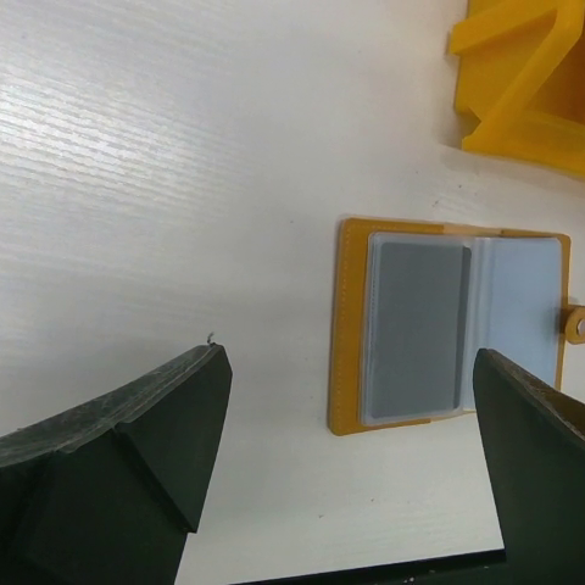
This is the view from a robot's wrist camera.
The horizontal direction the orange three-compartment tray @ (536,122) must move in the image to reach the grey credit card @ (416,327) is left.
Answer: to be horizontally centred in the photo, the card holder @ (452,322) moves left.
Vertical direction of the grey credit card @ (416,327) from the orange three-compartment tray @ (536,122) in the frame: down
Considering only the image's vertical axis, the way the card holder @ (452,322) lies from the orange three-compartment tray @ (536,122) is down.
